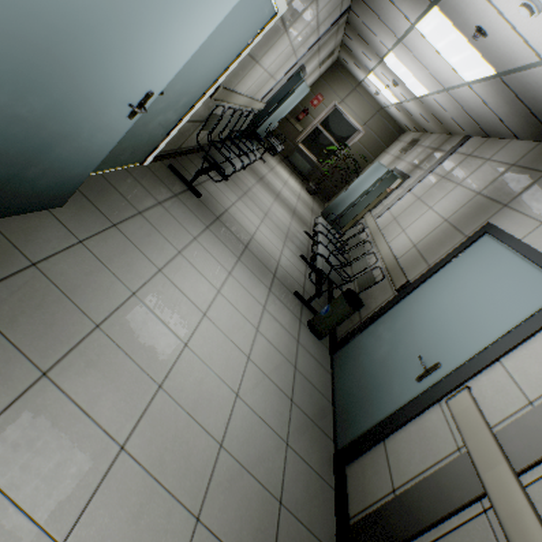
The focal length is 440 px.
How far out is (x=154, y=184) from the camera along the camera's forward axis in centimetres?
452

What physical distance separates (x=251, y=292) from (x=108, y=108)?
8.58ft

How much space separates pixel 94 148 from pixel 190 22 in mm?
942

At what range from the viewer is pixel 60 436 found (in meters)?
1.91

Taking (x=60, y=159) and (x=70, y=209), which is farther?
(x=70, y=209)

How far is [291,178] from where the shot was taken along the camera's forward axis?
1259 centimetres

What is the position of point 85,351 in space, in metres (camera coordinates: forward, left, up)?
(2.31, 0.98, -0.41)

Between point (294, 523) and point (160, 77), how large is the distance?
108 inches

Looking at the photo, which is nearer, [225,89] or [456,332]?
[456,332]

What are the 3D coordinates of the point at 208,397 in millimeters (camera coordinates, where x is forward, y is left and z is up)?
(2865, 408, -791)

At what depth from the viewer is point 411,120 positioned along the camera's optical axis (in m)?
10.7

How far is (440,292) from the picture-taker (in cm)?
423

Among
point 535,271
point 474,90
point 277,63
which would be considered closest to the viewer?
point 535,271

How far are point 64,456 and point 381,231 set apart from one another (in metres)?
6.12

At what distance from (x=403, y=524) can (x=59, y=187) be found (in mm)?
2815

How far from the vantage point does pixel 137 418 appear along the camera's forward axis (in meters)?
2.30

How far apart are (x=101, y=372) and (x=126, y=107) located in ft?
4.87

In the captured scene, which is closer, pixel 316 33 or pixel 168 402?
pixel 168 402

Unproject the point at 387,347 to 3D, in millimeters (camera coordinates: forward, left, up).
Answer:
(4231, -1074, -689)

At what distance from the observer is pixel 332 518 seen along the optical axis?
306cm

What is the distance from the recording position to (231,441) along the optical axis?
276 centimetres

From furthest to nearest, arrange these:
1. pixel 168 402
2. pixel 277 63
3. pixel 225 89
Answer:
pixel 277 63 → pixel 225 89 → pixel 168 402

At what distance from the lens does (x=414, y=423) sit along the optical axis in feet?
10.5
